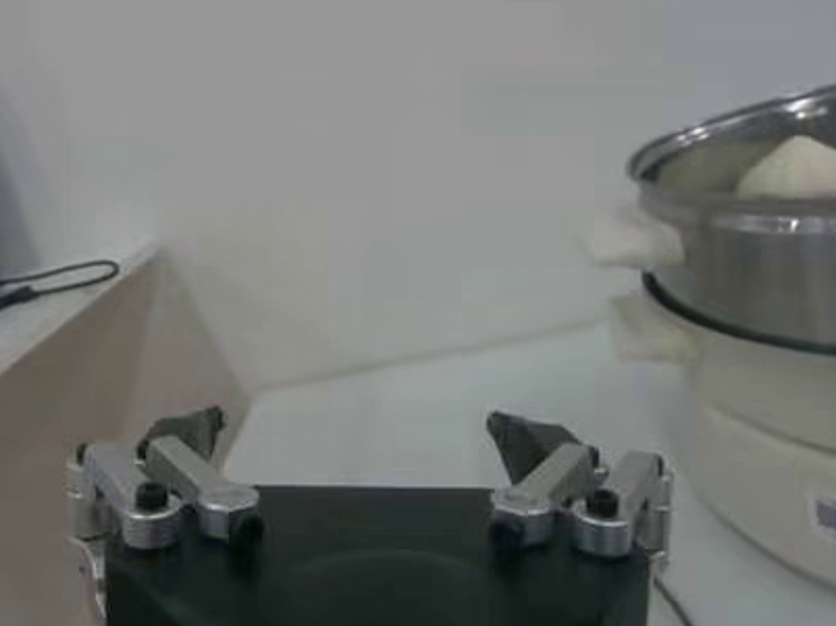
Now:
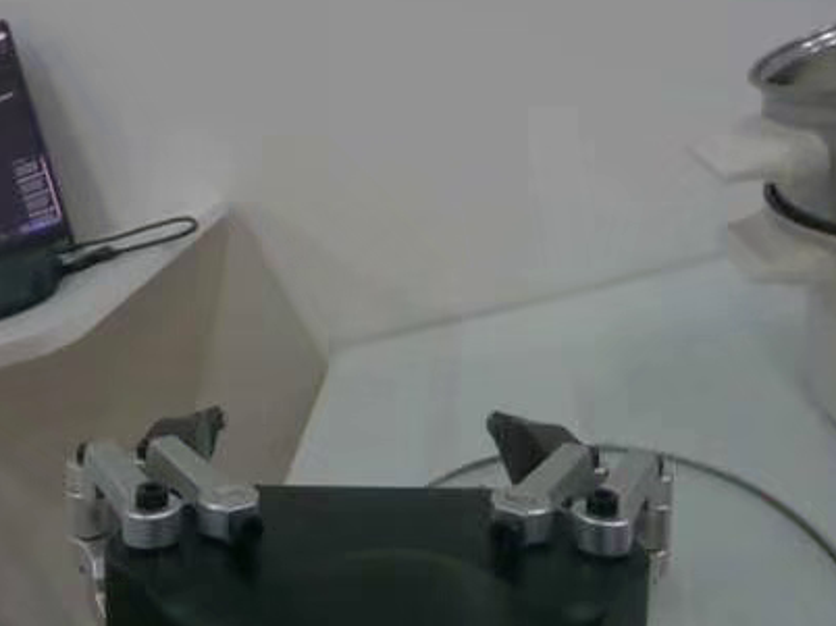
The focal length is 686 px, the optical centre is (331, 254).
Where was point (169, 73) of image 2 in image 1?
[102, 115]
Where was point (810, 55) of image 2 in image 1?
[682, 147]
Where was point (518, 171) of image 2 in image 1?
[437, 229]
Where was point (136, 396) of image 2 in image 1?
[53, 433]
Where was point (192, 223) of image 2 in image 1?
[113, 267]
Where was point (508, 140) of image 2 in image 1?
[428, 199]
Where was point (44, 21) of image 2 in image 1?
out of view
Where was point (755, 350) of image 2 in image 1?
[641, 413]
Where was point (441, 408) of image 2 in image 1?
[350, 459]
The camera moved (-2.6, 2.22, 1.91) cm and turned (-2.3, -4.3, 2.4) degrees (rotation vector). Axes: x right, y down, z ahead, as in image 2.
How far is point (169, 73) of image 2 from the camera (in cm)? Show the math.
Match in image 1: (102, 115)
Lens distortion: small
Corrected for the turn = (102, 115) rotated by (2.3, 4.3, -2.4) degrees = (150, 98)
Disparity in y = 98 - 73 = 25 px
Pixels from centre = 98 - 254 = -156 px
Depth = (focal length · move down - pixels from centre · move ahead) / disparity = (686 · 2.22 - (-156) · 1.91) / 25 = (1522.92 - (-297.96)) / 25 = 1820.88 / 25 = 72.8 cm
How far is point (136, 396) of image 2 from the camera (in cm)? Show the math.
Match in image 1: (53, 433)
Lens distortion: small
Corrected for the turn = (53, 433) rotated by (2.3, 4.3, -2.4) degrees = (120, 410)
Disparity in x = 120 - 136 = -16 px
Pixels from centre = 120 - 331 = -211 px
Depth = (focal length · move right - pixels from centre · move ahead) / disparity = (686 · (-2.6) - (-211) · 1.91) / (-16) = (-1783.6 - (-403.01)) / (-16) = -1380.59 / (-16) = 86.3 cm
